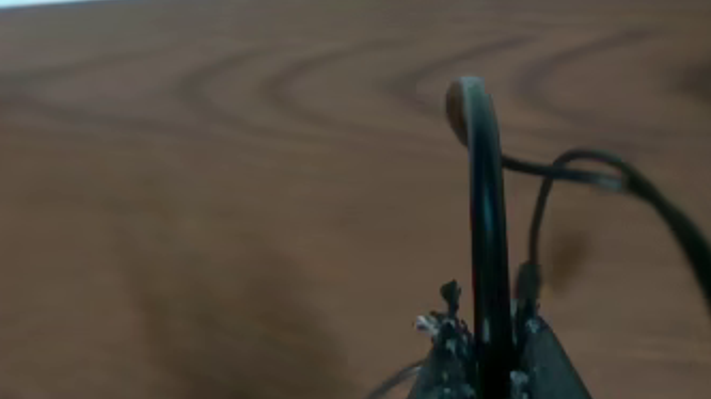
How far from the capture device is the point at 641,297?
366mm

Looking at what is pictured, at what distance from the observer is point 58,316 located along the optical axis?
557 millimetres

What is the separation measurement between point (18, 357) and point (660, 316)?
1.481 ft

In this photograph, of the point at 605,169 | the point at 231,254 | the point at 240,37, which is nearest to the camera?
the point at 605,169

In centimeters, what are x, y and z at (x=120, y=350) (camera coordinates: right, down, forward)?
(-15.6, 10.2, 51.8)

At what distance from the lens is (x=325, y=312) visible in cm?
45.5

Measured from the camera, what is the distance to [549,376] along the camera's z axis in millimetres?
78

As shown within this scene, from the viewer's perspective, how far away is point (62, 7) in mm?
719

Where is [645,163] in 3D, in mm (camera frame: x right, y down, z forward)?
(172, -21, 391)

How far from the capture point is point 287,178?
510 mm

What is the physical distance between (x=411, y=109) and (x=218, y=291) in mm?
179

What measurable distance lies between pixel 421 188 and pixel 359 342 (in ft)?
0.339

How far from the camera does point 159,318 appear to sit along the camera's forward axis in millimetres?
514

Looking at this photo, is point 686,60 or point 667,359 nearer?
point 667,359

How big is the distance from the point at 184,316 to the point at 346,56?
216 mm

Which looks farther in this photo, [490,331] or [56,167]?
[56,167]

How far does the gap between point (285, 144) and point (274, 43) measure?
98 mm

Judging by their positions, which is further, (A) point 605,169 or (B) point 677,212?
(A) point 605,169

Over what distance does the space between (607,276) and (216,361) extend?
255mm

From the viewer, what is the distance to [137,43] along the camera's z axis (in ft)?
2.117

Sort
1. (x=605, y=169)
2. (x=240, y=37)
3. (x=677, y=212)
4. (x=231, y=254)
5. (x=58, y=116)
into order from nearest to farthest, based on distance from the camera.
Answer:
(x=677, y=212), (x=605, y=169), (x=231, y=254), (x=240, y=37), (x=58, y=116)

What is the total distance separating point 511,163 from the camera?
42.9 cm

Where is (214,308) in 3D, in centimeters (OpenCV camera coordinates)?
(-9.1, 7.1, 49.6)
